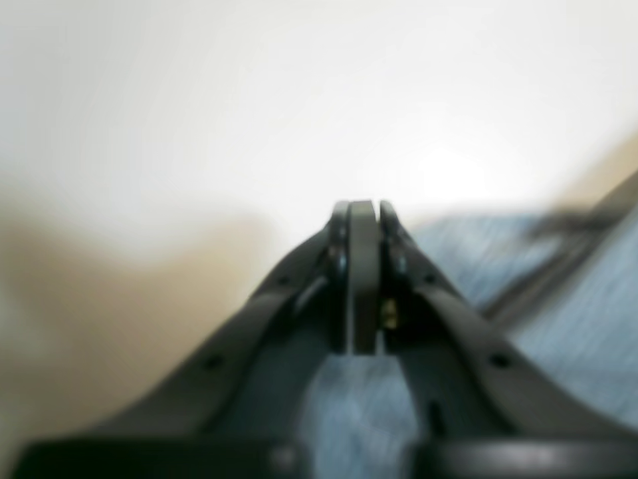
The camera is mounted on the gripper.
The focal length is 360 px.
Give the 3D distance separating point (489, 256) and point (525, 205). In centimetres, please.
3.2
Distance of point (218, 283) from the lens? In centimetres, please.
18.9
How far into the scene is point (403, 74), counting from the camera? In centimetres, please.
18.4
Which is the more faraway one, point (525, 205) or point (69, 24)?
point (69, 24)
